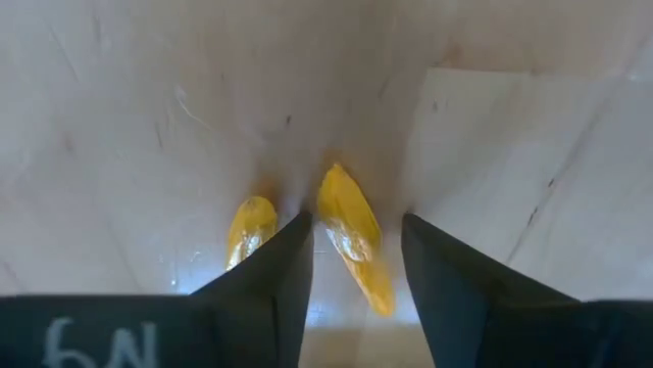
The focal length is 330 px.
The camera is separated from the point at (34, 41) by 74 millimeters.
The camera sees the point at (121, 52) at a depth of 75 millimeters.
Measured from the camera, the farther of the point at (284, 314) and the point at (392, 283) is the point at (392, 283).
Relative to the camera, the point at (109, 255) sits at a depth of 116 millimeters.
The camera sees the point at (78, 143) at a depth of 89 millimeters.
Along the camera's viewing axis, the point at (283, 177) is 95 millimeters out.
